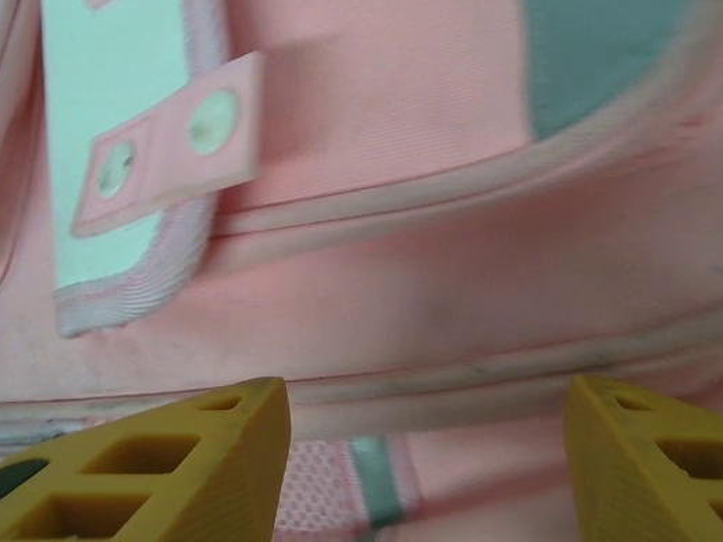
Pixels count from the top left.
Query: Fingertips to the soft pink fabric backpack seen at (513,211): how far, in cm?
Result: 4.0 centimetres
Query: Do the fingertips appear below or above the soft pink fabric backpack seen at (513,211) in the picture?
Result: below
